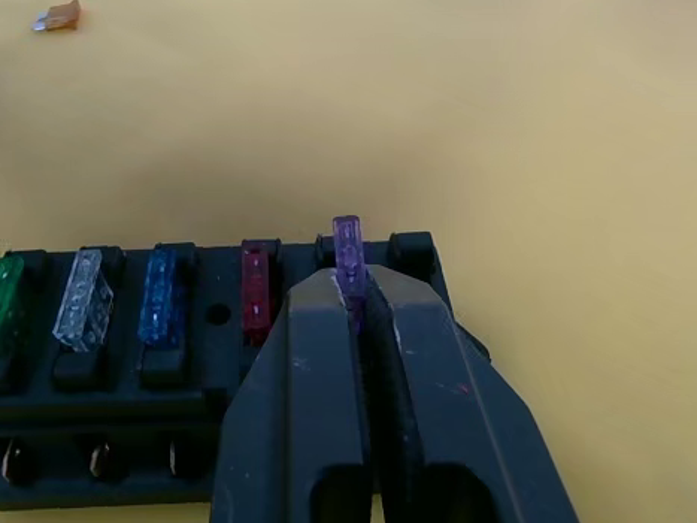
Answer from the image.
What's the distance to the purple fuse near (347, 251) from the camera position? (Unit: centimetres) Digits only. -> 10.1
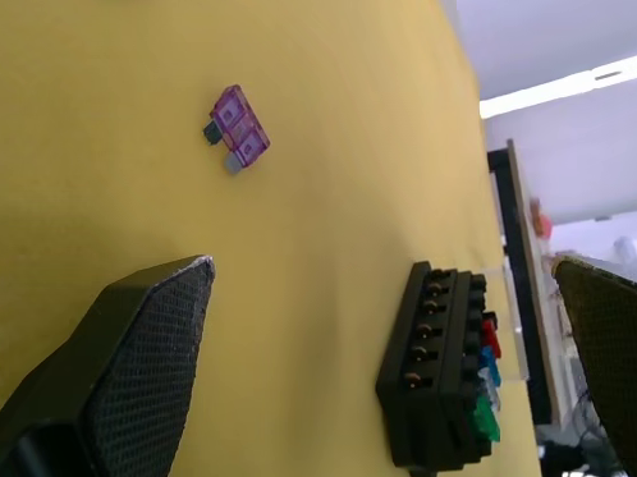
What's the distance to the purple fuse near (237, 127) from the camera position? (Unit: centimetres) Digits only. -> 12.5
